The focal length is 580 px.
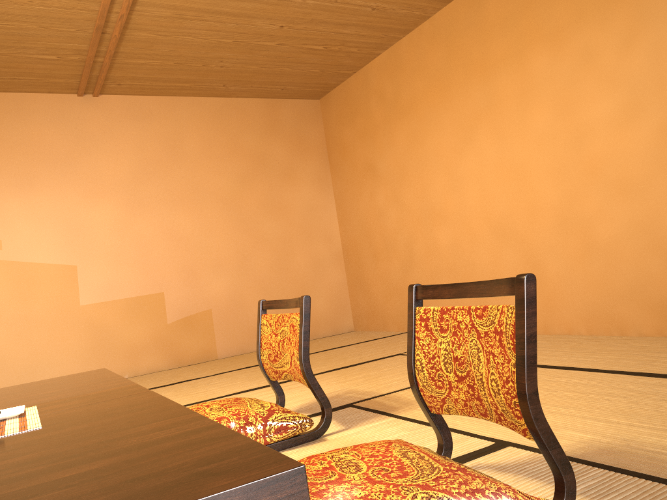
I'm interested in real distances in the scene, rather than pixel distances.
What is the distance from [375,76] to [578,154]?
7.55ft

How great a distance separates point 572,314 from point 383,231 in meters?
2.13

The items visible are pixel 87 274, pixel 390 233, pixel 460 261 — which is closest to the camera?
pixel 460 261

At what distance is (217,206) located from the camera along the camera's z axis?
5.52m

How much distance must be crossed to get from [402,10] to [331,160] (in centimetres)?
205

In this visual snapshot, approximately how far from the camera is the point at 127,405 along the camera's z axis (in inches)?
57.4

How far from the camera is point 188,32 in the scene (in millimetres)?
4173

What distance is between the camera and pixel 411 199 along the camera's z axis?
5.00 meters

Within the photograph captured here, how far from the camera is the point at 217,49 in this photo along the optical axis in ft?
14.8

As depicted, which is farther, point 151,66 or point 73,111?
point 73,111

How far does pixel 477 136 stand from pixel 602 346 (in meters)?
1.79

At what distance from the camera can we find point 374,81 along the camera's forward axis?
5282 mm

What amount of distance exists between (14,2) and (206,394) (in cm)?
262

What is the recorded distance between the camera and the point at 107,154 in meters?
5.09

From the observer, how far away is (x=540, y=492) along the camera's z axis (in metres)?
1.42

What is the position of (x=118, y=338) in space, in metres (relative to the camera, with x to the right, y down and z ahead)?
(-1.86, 0.67, 4.98)

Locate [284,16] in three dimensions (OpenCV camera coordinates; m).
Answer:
(-0.35, -1.76, 4.14)

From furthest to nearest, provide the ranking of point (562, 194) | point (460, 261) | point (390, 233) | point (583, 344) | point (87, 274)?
1. point (390, 233)
2. point (87, 274)
3. point (460, 261)
4. point (562, 194)
5. point (583, 344)

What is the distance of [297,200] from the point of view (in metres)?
5.94

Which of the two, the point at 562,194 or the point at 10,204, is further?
the point at 10,204

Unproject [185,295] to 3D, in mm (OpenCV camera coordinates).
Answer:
(-1359, 315, 5296)

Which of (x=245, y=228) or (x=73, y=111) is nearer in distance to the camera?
(x=73, y=111)

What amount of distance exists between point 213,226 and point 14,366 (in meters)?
2.03
